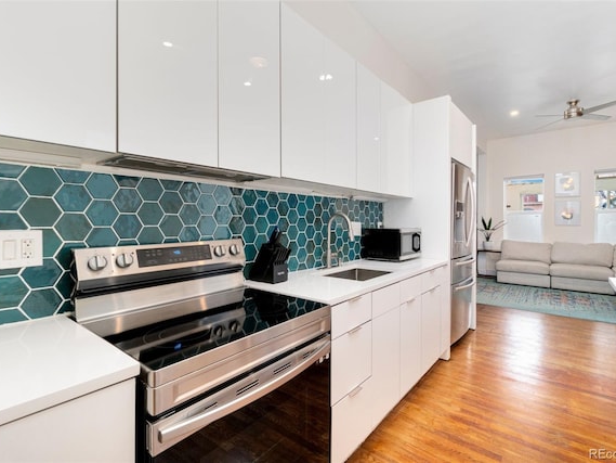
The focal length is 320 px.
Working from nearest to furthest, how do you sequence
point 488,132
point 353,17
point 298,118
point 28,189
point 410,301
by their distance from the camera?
point 28,189 < point 298,118 < point 410,301 < point 353,17 < point 488,132

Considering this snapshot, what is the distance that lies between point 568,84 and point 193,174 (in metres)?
4.94

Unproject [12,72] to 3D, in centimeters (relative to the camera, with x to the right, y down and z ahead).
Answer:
(-74, -40, 81)

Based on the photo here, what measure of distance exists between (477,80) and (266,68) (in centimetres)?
367

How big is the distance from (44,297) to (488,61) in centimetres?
435

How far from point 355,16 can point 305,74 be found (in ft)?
4.93

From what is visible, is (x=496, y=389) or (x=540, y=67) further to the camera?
(x=540, y=67)

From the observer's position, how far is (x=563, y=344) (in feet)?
10.1

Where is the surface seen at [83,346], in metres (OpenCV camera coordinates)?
(-0.62, 0.32, 0.89)

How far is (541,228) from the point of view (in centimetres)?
629

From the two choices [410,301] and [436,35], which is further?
[436,35]

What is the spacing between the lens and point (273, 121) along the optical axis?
4.88ft

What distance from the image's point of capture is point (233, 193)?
5.66 ft

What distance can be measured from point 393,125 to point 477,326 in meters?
2.57

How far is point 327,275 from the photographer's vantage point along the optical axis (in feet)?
6.77

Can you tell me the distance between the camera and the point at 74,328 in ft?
3.38

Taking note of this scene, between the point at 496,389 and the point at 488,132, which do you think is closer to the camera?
the point at 496,389

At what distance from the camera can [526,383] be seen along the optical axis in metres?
2.36

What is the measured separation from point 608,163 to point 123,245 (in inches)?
298

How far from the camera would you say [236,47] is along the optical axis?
130 cm

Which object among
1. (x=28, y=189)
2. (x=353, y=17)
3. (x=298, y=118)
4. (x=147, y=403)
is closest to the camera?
(x=147, y=403)

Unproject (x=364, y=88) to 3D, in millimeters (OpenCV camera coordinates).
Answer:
(385, -973, 2146)

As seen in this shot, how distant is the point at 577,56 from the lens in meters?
3.36
